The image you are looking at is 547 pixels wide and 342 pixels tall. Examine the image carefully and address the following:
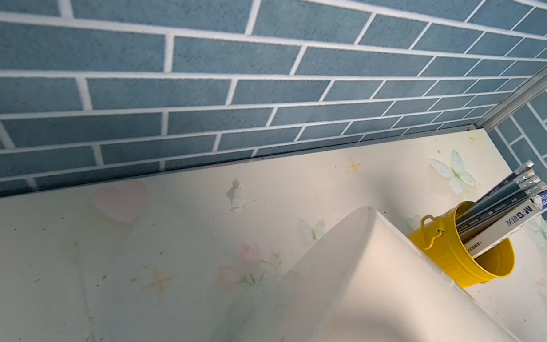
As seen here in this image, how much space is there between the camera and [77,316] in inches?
10.93

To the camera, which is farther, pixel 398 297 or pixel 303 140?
pixel 303 140

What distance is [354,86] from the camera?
0.39 m

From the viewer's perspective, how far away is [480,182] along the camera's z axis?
23.26 inches

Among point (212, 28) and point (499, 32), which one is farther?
point (499, 32)

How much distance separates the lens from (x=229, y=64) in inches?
11.37

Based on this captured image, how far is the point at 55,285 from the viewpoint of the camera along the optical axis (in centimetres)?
28.5

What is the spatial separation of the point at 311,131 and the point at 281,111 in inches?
3.31

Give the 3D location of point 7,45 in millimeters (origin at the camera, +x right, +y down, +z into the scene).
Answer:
(-168, -74, 214)

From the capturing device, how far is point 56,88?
0.25 m

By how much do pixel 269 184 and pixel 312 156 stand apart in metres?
0.09

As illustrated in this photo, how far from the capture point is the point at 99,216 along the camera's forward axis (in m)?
0.33

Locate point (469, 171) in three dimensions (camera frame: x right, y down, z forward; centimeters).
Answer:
(41.5, 0.2, 59.5)

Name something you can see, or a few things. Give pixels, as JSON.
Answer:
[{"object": "yellow metal bucket", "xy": [480, 259]}]

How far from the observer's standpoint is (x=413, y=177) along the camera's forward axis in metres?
0.52

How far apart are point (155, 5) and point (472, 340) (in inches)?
10.19

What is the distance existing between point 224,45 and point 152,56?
58 mm

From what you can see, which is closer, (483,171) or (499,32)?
(499,32)
